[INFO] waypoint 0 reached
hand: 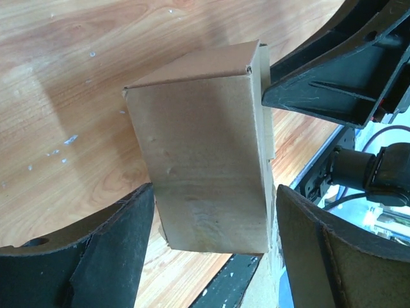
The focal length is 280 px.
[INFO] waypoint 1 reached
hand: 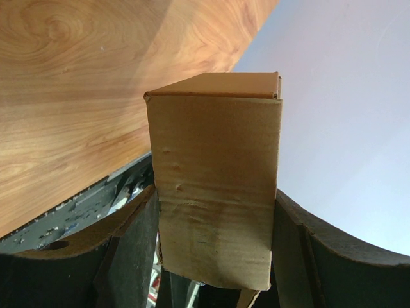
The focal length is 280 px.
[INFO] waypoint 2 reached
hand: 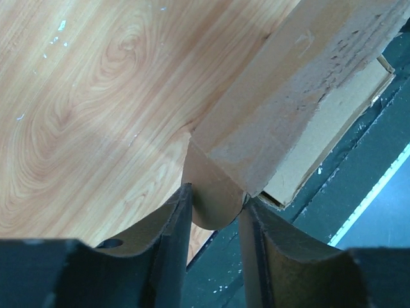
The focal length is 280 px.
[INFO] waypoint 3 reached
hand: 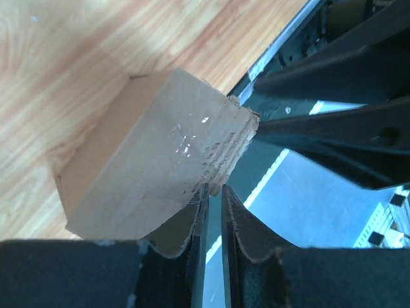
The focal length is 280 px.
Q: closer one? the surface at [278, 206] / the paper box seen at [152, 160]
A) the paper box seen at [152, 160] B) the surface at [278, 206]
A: A) the paper box seen at [152, 160]
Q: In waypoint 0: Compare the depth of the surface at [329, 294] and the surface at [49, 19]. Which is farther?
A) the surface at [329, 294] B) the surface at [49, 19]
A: B) the surface at [49, 19]
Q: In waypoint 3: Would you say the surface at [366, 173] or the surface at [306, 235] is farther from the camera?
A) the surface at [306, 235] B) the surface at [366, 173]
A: A) the surface at [306, 235]
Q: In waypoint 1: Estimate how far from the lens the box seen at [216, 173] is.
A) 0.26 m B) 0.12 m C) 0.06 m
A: B) 0.12 m
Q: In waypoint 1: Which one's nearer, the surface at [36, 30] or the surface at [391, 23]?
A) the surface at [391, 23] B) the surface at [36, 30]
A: B) the surface at [36, 30]
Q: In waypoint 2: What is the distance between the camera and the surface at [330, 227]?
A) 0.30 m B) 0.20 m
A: A) 0.30 m
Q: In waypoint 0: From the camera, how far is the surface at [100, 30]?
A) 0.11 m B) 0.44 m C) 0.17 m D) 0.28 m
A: C) 0.17 m
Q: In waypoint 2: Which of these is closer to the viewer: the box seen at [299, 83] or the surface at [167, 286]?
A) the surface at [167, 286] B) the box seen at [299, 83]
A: A) the surface at [167, 286]
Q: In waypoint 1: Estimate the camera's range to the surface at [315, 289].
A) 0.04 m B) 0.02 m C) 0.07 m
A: C) 0.07 m
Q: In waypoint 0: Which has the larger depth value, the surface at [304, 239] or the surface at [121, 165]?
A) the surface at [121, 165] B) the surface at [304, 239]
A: A) the surface at [121, 165]
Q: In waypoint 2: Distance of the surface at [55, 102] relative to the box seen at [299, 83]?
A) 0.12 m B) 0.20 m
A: B) 0.20 m
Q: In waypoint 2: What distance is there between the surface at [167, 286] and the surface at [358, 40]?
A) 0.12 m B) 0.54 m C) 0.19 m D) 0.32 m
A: A) 0.12 m
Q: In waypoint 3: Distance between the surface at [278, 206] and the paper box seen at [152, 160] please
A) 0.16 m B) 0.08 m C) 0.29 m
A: C) 0.29 m
